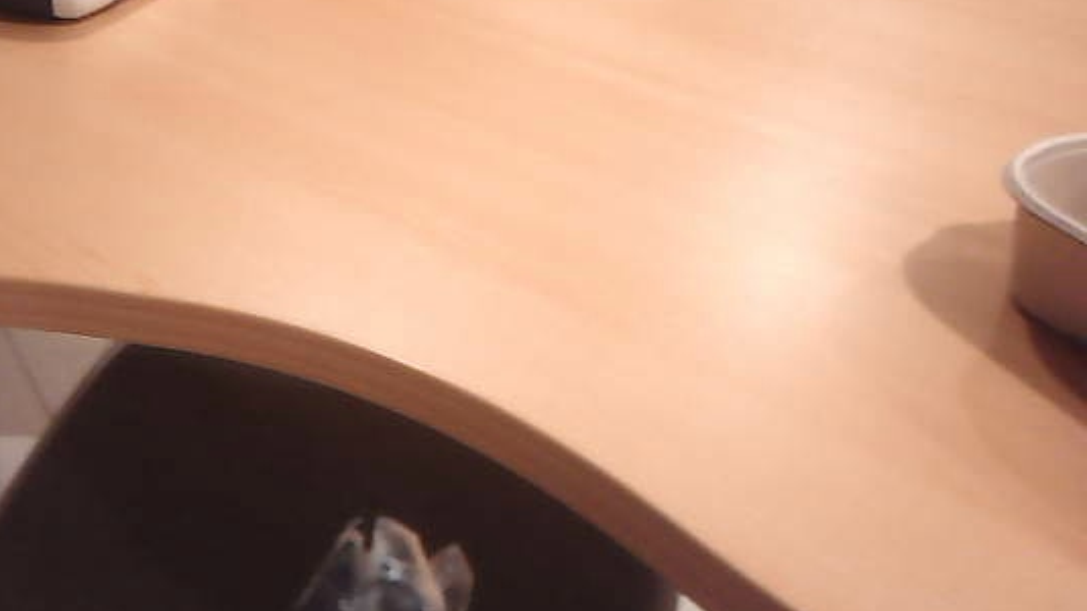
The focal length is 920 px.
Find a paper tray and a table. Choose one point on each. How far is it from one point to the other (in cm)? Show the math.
Paper tray: at (1051, 231), depth ≈ 33.1 cm
Table: at (556, 176), depth ≈ 42.9 cm
Offset in the image plane ≈ 16.7 cm
Depth offset = 42.9 - 33.1 = 9.8 cm
Total distance = sqrt(offset in the image plane^2 + depth offset^2) = sqrt(16.7^2 + 9.8^2) = 19.4 cm
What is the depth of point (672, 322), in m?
0.343
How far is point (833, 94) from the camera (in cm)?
52.2
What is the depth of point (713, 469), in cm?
28.4
